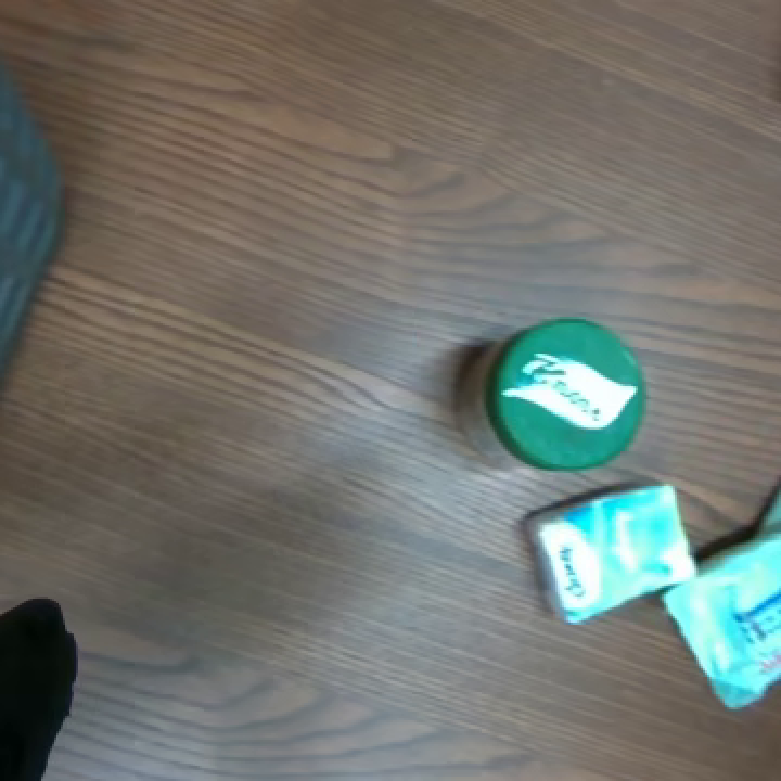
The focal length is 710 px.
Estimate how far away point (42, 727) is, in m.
0.091
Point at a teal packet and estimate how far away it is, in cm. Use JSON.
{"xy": [762, 599], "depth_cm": 36.0}
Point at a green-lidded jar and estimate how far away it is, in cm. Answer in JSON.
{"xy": [554, 393], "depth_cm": 29.7}
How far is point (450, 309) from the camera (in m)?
0.381
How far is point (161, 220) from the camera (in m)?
0.364
